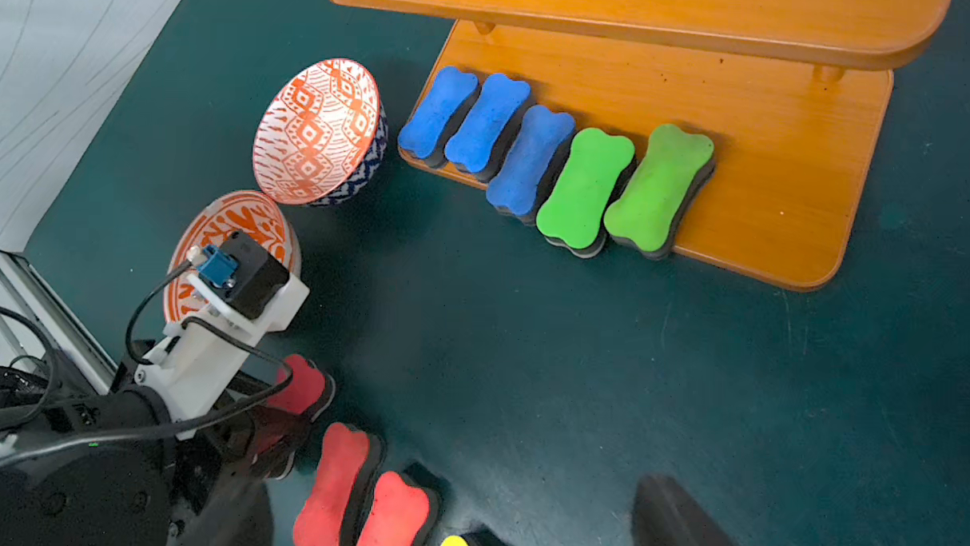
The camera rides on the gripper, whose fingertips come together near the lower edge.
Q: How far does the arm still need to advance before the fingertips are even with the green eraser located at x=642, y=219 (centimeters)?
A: 21.4 centimeters
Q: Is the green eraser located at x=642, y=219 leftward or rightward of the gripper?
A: Right
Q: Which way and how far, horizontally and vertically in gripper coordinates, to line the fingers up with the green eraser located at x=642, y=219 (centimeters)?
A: Right by 11.6 centimeters; down by 5.3 centimeters
